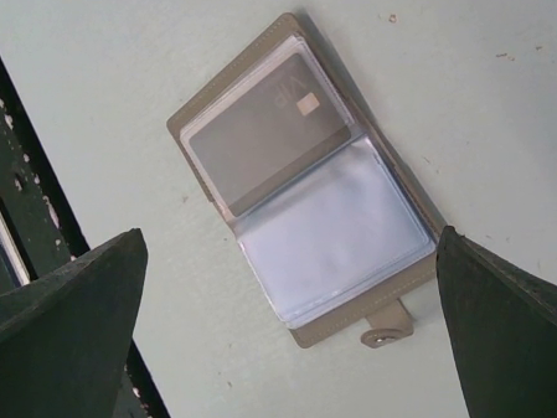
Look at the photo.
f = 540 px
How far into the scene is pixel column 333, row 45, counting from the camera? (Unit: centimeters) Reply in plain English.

Pixel column 333, row 45 sits 28.1 centimeters from the camera.

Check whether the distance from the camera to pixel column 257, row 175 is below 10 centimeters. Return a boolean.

false

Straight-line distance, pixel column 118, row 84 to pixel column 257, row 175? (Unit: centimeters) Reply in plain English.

Going straight from pixel column 118, row 84 to pixel column 257, row 175 covers 11.8 centimeters.

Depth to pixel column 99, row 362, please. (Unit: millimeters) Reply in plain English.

The distance from the camera to pixel column 99, row 362 is 116 millimeters.

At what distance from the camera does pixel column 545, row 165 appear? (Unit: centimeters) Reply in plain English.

Measured from the camera, pixel column 545, row 165 is 24.7 centimeters away.

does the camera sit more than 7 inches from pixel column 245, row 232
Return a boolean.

true

